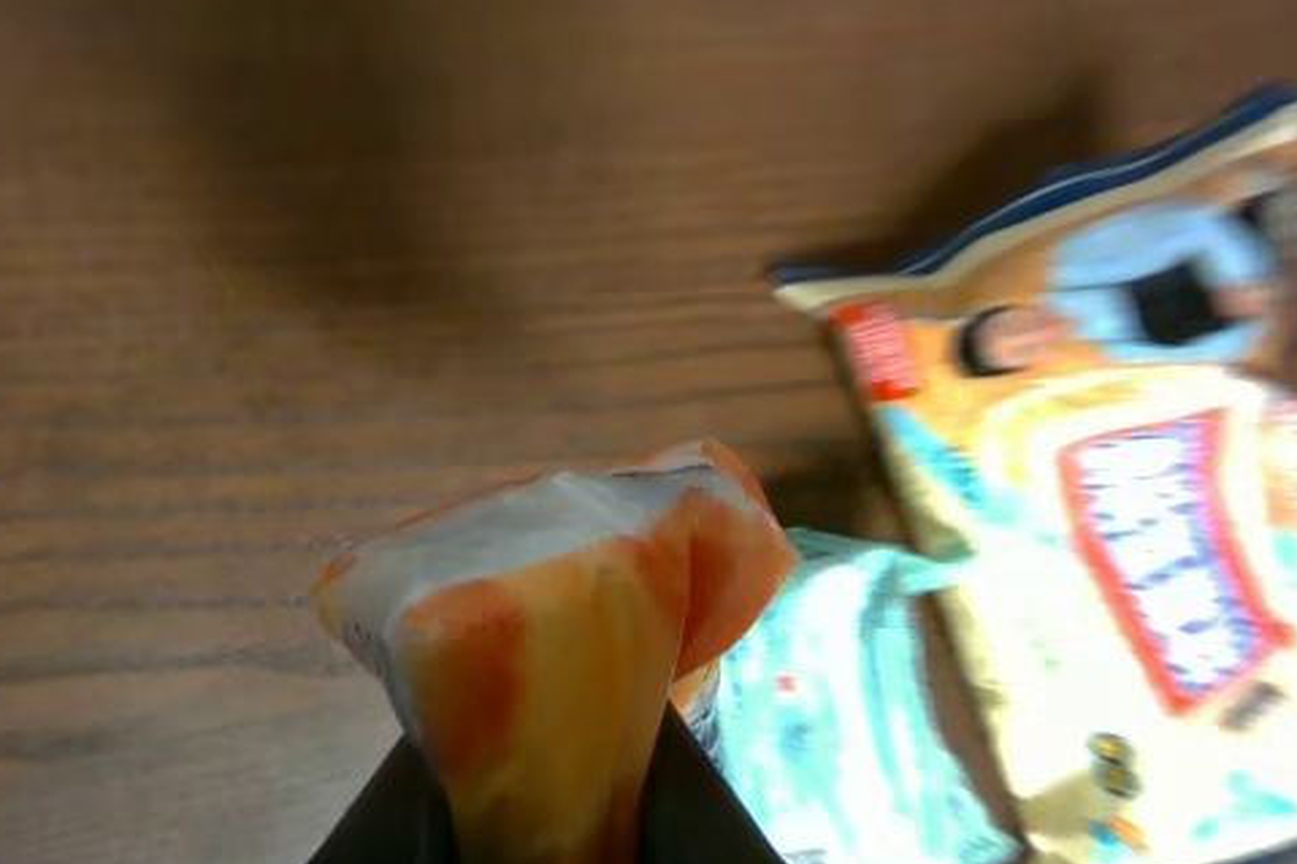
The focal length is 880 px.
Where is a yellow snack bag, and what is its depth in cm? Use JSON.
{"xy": [1154, 491], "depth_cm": 21.9}
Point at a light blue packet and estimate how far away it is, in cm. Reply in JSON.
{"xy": [835, 759], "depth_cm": 22.1}
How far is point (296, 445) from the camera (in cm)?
21.9
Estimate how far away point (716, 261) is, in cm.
24.2
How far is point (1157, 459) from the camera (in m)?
0.21
